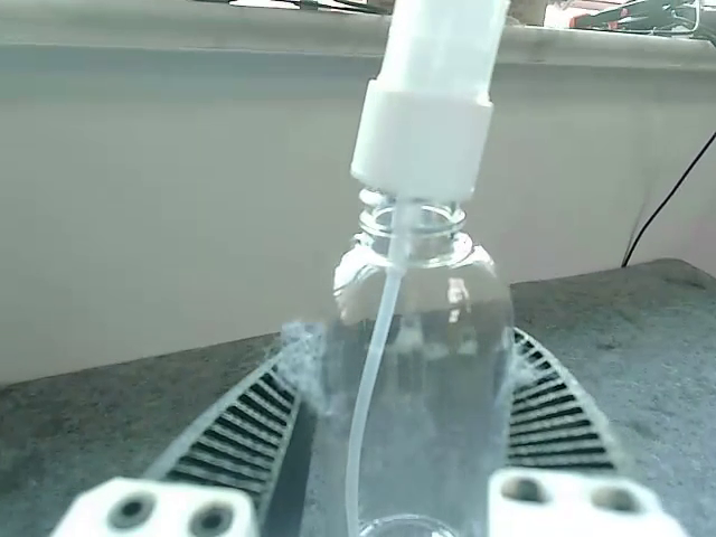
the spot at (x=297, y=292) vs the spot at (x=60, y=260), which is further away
the spot at (x=297, y=292)

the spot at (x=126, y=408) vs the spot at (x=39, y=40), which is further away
the spot at (x=126, y=408)

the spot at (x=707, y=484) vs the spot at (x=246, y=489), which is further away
the spot at (x=707, y=484)

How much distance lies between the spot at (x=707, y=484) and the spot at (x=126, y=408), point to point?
about 0.404 metres

